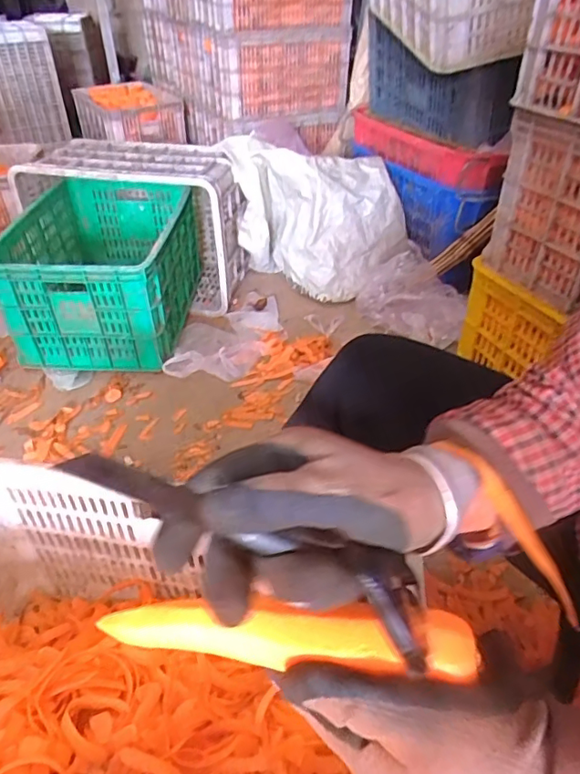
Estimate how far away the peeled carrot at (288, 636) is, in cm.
29.2
